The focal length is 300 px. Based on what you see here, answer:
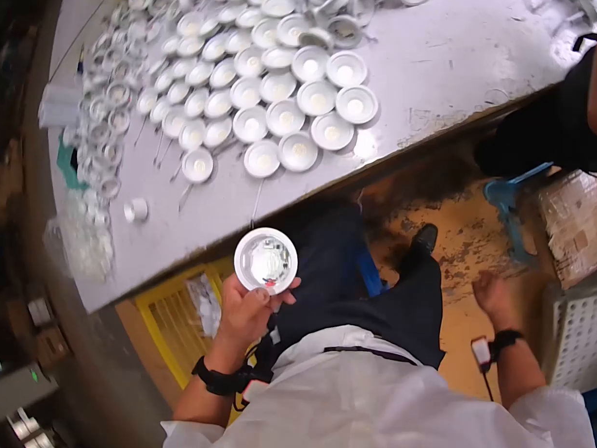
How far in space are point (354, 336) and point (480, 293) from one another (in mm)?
292

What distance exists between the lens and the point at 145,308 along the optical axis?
4.615ft

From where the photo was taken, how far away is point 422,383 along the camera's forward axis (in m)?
0.29

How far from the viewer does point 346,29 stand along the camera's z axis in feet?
1.54

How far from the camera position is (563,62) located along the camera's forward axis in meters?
0.33

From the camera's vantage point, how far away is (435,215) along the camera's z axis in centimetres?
116.2

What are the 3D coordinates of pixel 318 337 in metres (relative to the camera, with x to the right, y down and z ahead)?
(0.025, 0.175, 0.438)

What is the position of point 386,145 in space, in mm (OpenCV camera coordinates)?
(152, -139, 494)

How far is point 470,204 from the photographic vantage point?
3.638 feet

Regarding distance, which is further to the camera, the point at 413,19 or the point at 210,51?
the point at 210,51

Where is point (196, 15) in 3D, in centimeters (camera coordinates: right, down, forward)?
(-29.5, -52.4, 60.3)

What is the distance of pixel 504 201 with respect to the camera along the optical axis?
87.7 centimetres

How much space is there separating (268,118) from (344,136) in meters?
0.15

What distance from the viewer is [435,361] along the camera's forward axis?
1.602ft

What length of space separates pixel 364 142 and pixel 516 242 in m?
0.81

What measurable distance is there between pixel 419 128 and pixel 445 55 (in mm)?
155

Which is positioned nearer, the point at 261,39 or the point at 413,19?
the point at 413,19

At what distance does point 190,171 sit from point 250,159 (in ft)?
0.55

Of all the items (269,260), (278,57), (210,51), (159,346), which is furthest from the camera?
(159,346)

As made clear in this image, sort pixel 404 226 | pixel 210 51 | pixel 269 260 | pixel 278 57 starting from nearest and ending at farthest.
pixel 269 260
pixel 278 57
pixel 210 51
pixel 404 226

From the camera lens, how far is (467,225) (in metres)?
1.12

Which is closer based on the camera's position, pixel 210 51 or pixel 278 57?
pixel 278 57

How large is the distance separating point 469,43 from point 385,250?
0.98m
